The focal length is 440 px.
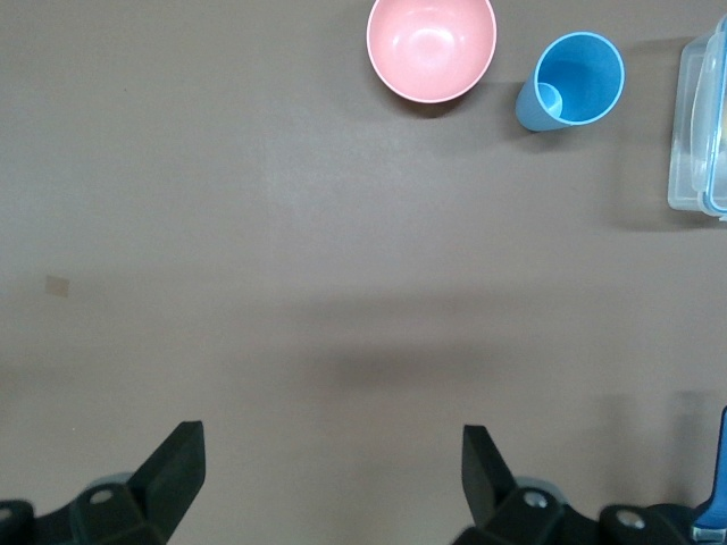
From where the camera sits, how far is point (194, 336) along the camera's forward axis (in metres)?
0.558

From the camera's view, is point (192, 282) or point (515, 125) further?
point (192, 282)

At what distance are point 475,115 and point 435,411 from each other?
0.366m

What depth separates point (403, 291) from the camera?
54.0 centimetres

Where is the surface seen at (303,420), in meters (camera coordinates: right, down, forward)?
(-0.081, 0.190, 0.568)

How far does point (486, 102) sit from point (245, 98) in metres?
0.282

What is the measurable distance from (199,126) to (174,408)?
360 millimetres

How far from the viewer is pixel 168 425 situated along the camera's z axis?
0.576 meters

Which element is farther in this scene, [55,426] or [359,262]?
[55,426]

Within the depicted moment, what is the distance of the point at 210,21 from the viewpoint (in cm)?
50.8

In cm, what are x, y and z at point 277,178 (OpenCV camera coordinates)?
(-10.7, -11.5, 52.8)

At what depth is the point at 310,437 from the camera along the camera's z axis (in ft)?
1.874

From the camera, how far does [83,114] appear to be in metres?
0.526

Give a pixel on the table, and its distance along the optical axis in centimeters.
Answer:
(329, 452), 57.3 centimeters

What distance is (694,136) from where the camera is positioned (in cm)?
45.4

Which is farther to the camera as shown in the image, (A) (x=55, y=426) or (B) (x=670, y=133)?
(A) (x=55, y=426)

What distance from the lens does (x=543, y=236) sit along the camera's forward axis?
525 mm

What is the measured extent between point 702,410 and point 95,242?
0.790 m
